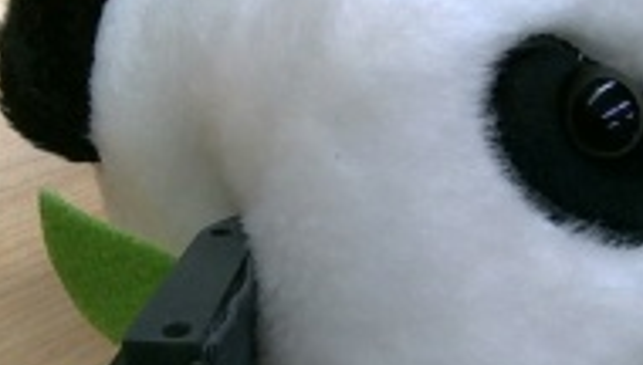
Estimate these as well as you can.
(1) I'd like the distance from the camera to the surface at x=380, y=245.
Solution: 0.088 m.
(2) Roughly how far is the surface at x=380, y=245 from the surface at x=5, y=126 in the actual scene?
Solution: 0.132 m.
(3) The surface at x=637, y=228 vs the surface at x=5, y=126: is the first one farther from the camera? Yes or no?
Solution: No.
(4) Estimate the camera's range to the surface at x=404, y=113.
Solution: 0.086 m.
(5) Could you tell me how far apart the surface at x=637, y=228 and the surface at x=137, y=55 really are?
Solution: 0.080 m.
